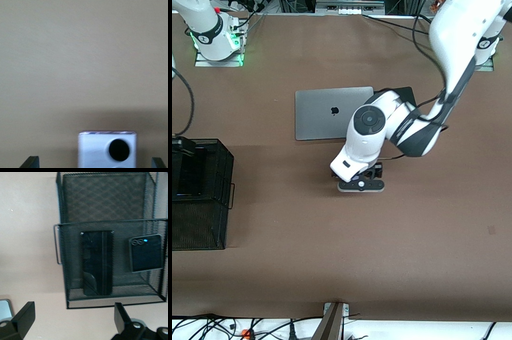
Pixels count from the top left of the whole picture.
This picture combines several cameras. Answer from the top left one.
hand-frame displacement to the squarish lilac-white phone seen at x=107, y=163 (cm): 1.0 right, 3.7 down, 7.1 forward
